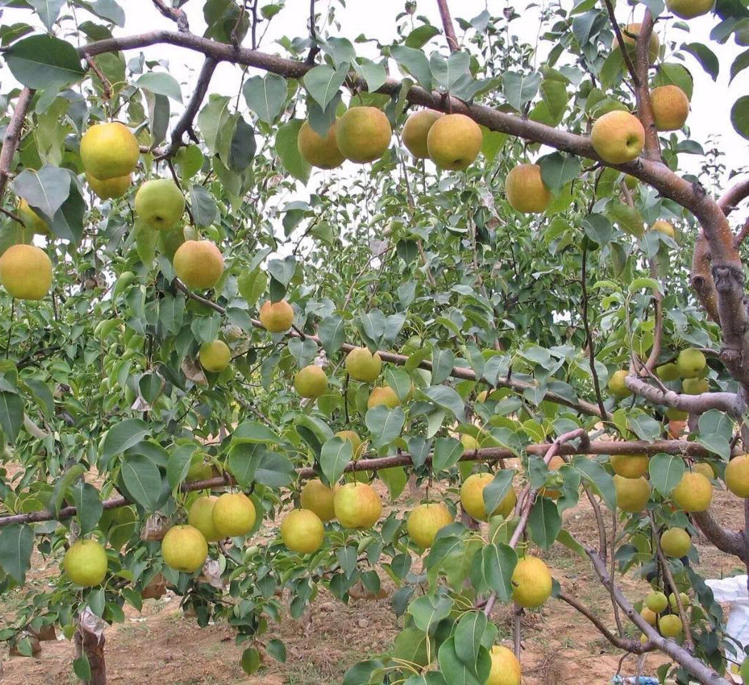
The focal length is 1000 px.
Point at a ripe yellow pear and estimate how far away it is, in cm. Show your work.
Pixel: (109, 150)
Opposite edges: (81, 153), (139, 148)
Apparent span = √((139 − 81)² + (153 − 148)²) = 58 px
True span ≈ 8.2 cm
Distance from the camera = focal length × true span / apparent span = 1000 × 8.2 / 58 = 141.4 cm
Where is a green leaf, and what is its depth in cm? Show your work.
Pixel: (44, 62)
Opposite edges: (3, 56), (85, 72)
Apparent span = √((85 − 3)² + (72 − 56)²) = 84 px
True span ≈ 10.6 cm
Distance from the camera = focal length × true span / apparent span = 1000 × 10.6 / 84 = 126.2 cm
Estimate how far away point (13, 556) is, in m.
1.606
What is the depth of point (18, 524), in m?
1.625
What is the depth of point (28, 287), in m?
1.485
